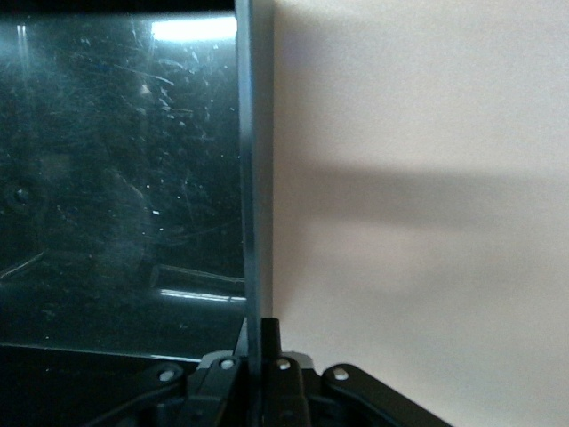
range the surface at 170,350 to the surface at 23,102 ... 7.1in.
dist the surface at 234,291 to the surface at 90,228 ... 4.0in.
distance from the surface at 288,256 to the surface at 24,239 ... 7.0in.
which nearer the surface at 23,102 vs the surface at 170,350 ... The surface at 23,102.
